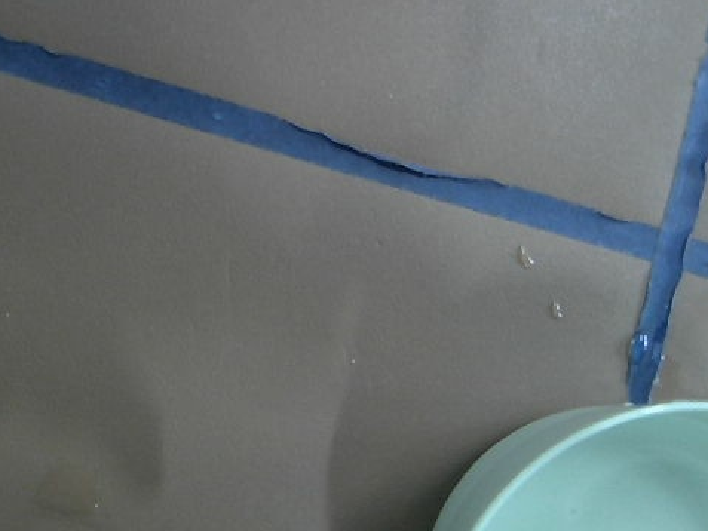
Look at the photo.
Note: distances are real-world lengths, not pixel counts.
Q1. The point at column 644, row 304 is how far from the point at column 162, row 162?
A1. 14.2 cm.

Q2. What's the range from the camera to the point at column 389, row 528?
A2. 19.3 cm.

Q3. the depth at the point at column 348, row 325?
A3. 19.1 cm.

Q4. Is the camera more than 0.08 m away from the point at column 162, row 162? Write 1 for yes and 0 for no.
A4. 1

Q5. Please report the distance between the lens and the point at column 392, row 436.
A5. 19.3 cm.

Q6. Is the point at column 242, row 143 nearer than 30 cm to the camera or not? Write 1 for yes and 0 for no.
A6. 1

